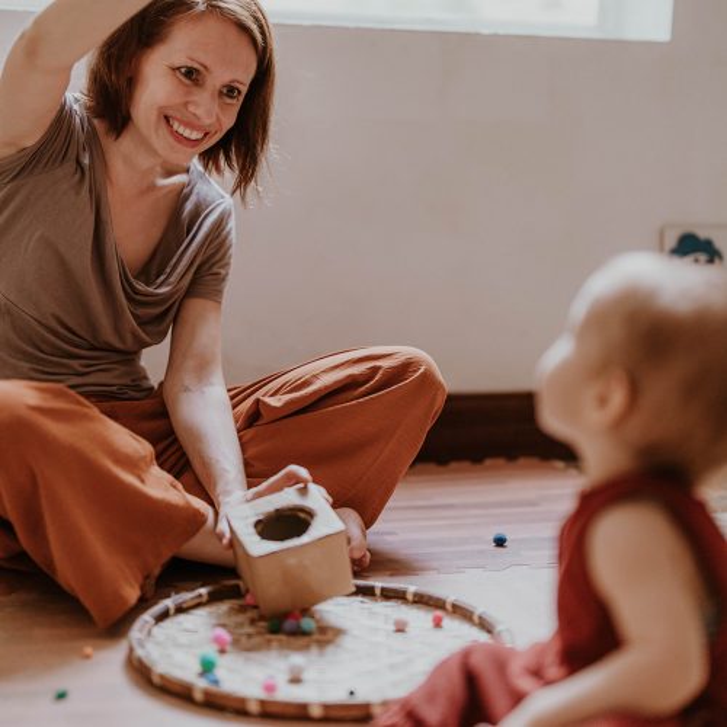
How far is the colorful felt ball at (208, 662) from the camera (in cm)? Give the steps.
Edge pixels: (208, 652), (208, 674)
Real span ≈ 2.3 cm
Apparent span = 674 − 652 = 22 px
Focal length ≈ 1100 px
Depth = focal length × real span / apparent span = 1100 × 2.3 / 22 = 115.0 cm
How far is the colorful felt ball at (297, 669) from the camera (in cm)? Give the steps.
Edge pixels: (297, 657), (294, 684)
Real span ≈ 2.9 cm
Apparent span = √((297 − 294)² + (684 − 657)²) = 27 px
Depth = focal length × real span / apparent span = 1100 × 2.9 / 27 = 118.1 cm
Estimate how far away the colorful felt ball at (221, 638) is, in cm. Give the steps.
Edge pixels: (220, 627), (220, 653)
Real span ≈ 3.0 cm
Apparent span = 653 − 627 = 26 px
Depth = focal length × real span / apparent span = 1100 × 3.0 / 26 = 126.9 cm
